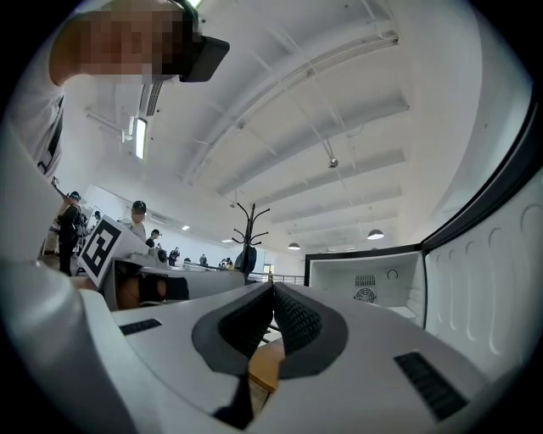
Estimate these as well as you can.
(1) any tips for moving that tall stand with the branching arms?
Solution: hold the pole and keep it upright
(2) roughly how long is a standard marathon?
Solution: a marathon is about 42.2 kilometres long.
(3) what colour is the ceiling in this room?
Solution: white
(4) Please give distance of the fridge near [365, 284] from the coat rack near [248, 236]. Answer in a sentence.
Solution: It's about 1.18 meters.
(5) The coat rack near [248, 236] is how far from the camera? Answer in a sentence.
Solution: It's about 1.43 meters away.
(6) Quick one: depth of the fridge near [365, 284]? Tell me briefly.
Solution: Estimated at 0.53 meters.
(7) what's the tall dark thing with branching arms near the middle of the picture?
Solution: it's a coat rack standing in the background.
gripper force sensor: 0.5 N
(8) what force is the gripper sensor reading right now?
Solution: the gripper force sensor reads 0.5 N.
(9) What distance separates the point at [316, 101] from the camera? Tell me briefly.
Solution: Looks like 2.11 meters.
